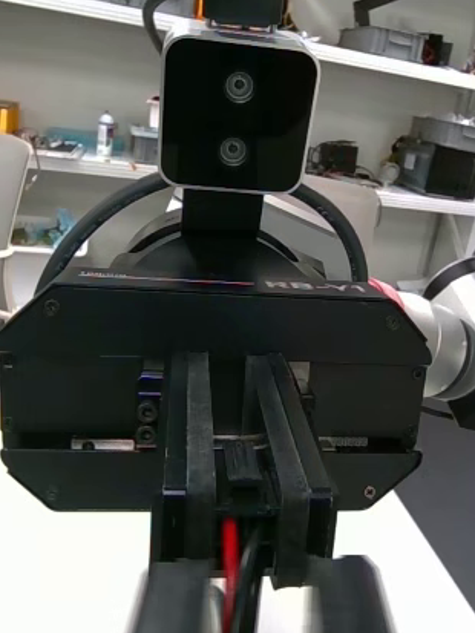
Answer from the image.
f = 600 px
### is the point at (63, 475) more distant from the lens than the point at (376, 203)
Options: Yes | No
No

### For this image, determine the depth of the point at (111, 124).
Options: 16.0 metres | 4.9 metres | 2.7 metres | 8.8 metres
2.7 metres

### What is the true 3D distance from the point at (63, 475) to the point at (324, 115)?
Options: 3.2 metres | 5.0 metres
3.2 metres

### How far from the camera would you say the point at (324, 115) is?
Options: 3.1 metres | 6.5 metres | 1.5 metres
3.1 metres

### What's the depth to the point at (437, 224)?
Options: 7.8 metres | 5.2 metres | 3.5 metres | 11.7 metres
3.5 metres

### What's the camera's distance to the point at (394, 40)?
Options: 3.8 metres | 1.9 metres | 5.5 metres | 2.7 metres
2.7 metres

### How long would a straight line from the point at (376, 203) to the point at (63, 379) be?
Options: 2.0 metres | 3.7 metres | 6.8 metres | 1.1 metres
2.0 metres

